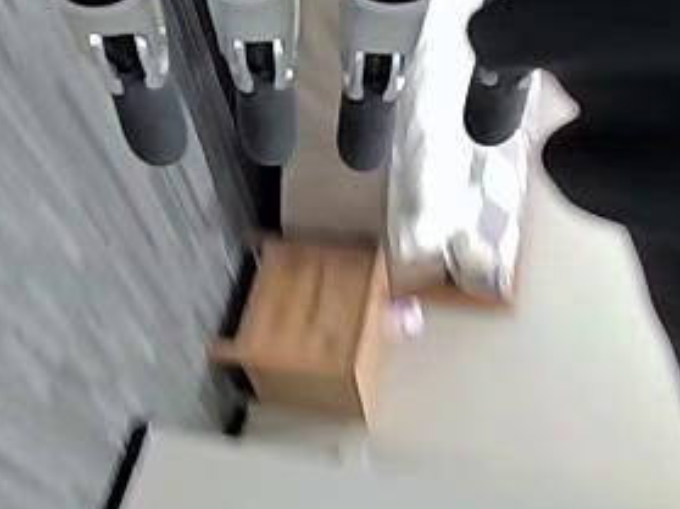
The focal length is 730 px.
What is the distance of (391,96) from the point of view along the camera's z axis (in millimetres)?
155

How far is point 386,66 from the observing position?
0.474 feet

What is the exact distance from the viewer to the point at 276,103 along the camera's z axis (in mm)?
160

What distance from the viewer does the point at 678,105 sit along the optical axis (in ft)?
0.209
